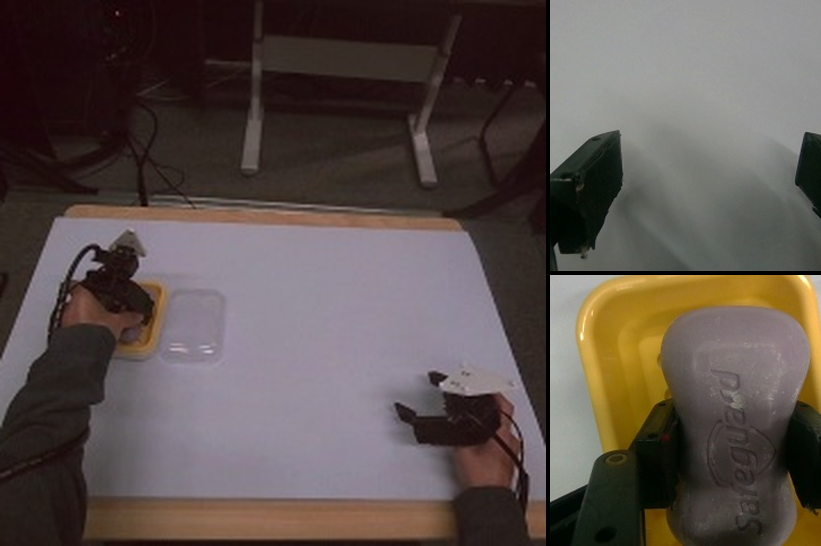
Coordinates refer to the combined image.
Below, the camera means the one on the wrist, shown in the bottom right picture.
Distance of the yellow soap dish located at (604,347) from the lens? 0.097 metres
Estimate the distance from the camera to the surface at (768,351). 0.067 metres
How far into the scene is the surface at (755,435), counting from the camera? 0.070 metres
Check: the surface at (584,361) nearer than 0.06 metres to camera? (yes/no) no
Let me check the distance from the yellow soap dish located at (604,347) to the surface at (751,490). 0.074 metres
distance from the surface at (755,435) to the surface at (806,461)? 0.018 metres
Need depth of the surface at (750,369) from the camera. 0.067 metres
